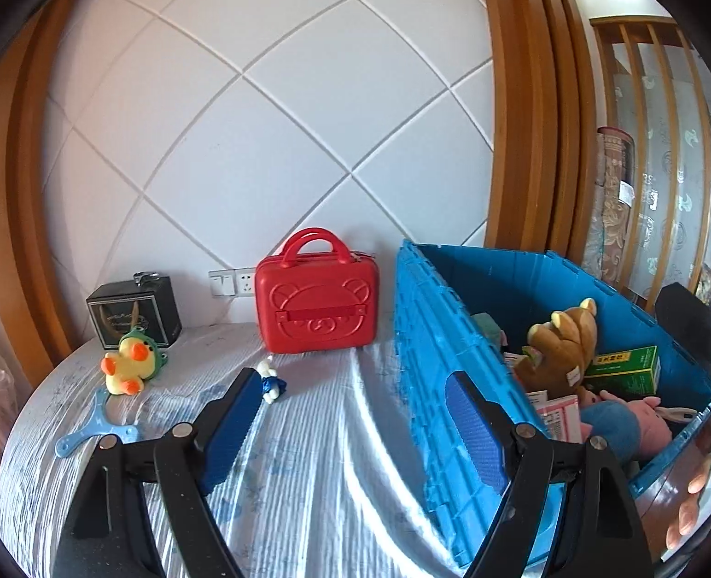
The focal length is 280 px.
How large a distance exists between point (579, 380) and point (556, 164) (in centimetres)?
78.3

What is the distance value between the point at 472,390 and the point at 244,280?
758mm

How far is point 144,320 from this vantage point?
0.62m

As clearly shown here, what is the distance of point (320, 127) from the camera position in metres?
0.65

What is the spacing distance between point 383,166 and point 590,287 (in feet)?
1.97

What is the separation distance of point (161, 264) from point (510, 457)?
878 mm

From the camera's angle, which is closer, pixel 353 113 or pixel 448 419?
pixel 448 419

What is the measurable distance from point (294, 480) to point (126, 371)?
1.523ft

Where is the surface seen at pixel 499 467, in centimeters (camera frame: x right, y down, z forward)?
(4.1, 5.0, 6.1)

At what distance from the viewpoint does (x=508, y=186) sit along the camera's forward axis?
709mm

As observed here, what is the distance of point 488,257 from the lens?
0.59 meters

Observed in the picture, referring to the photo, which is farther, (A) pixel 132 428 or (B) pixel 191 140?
(B) pixel 191 140

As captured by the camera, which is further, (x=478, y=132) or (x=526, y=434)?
(x=478, y=132)

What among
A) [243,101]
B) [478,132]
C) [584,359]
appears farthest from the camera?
[478,132]

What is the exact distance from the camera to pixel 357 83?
617 millimetres

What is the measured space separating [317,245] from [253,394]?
646 mm

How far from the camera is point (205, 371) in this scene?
0.60m

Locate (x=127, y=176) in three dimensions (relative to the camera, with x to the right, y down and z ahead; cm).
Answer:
(-64.0, -32.4, 55.6)

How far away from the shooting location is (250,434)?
45.6 cm

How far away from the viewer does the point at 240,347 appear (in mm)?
705

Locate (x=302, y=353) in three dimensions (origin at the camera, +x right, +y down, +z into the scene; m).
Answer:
(-0.135, 0.163, 0.699)

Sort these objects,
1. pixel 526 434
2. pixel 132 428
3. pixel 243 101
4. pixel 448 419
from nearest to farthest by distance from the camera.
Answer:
pixel 526 434 < pixel 448 419 < pixel 132 428 < pixel 243 101

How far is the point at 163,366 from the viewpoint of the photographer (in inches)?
23.51
